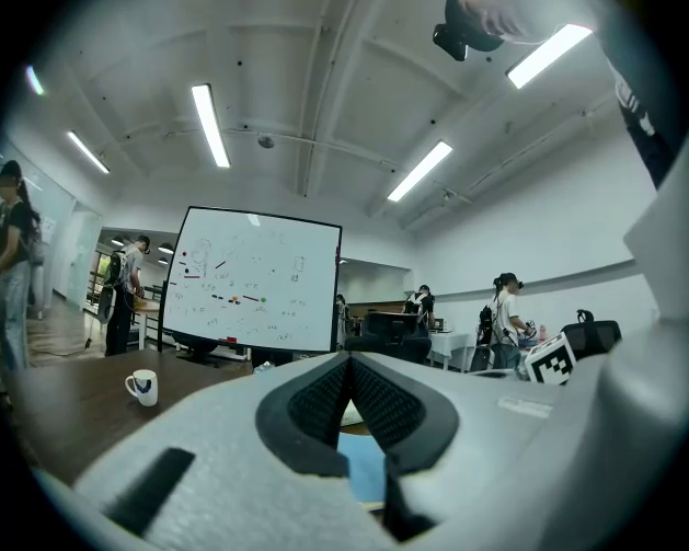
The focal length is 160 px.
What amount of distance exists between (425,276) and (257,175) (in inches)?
159.98

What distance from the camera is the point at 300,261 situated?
1.064 m

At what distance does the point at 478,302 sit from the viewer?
2.232 meters

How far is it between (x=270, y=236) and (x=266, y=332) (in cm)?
62.2

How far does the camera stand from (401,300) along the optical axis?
3.988m

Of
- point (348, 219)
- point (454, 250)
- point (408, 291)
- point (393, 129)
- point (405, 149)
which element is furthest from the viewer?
point (408, 291)

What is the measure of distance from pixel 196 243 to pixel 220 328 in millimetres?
587

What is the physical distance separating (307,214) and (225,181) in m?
1.877

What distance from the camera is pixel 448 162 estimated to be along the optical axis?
194.3 centimetres

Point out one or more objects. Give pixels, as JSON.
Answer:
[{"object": "notebook", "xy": [365, 468]}]

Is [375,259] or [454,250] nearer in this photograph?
[454,250]

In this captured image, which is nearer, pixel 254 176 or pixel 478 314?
pixel 478 314

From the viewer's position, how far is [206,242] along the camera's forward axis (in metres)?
0.911

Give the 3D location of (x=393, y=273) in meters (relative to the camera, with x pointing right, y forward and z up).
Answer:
(1.347, 4.401, 0.059)

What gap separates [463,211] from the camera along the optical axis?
2.516m

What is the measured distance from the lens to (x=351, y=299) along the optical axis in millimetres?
6742

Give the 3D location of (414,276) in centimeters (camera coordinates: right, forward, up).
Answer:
(158.6, 356.7, -2.7)

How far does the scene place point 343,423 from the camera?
386mm
